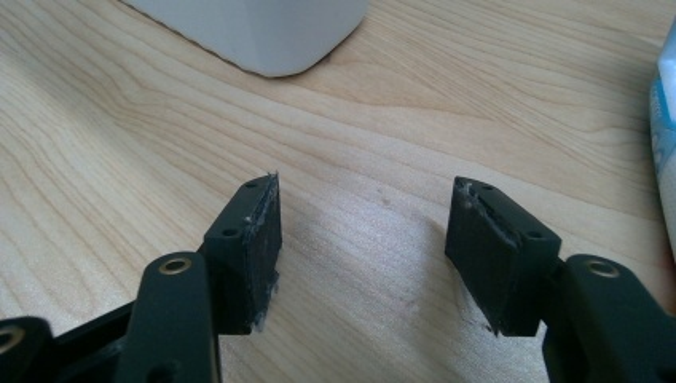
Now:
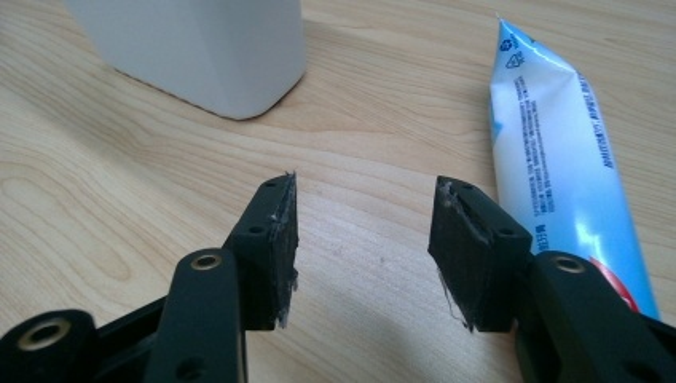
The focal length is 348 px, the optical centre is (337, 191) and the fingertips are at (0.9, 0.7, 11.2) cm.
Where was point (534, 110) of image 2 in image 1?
out of view
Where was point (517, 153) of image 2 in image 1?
out of view
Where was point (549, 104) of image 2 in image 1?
out of view
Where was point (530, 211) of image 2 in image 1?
out of view
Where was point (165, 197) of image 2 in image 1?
[156, 185]
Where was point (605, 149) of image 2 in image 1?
out of view
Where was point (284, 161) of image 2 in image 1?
[334, 148]
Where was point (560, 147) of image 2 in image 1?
out of view
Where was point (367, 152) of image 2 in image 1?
[455, 145]
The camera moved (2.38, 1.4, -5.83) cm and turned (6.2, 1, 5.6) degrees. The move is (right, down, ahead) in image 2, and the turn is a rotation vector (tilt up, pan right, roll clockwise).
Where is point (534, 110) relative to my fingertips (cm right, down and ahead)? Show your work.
Match in image 1: out of view, so can't triangulate
Depth by eye: about 15.8 cm
Right of the camera: about 9.1 cm
Down from the camera: about -3.7 cm
From the fingertips = (right, down, depth) - fingertips = (9.1, -3.7, 15.8) - (0.9, 0.7, 11.2) = (8.2, -4.4, 4.6) cm
Between the fingers? no
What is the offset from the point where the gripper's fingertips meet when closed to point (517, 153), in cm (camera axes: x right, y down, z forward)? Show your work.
Match in image 1: out of view, so can't triangulate
Depth by eye: about 14.9 cm
Right of the camera = (x - centre x) * depth / focal length = (517 - 337) * 14.9 / 348 = 7.7 cm
Down from the camera = (y - centre y) * depth / focal length = (153 - 191) * 14.9 / 348 = -1.6 cm
From the fingertips = (right, down, depth) - fingertips = (7.7, -1.6, 14.9) - (0.9, 0.7, 11.2) = (6.8, -2.3, 3.7) cm
Between the fingers? no
